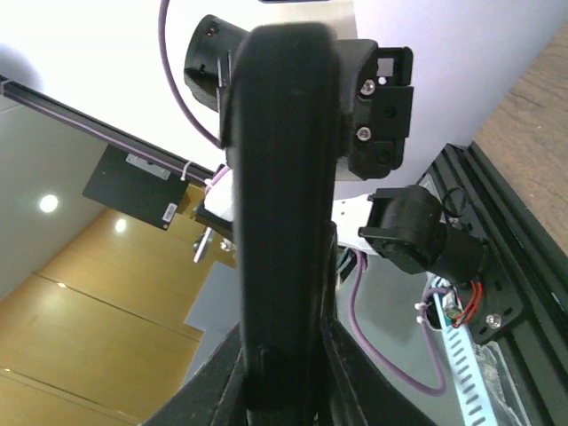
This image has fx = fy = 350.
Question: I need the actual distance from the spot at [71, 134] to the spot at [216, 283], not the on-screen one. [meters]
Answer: 1.97 metres

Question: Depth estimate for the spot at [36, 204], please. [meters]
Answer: 3.12 metres

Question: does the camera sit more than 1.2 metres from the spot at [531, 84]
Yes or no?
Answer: no

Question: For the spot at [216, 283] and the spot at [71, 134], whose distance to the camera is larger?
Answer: the spot at [216, 283]

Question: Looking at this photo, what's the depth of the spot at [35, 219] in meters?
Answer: 3.18 metres

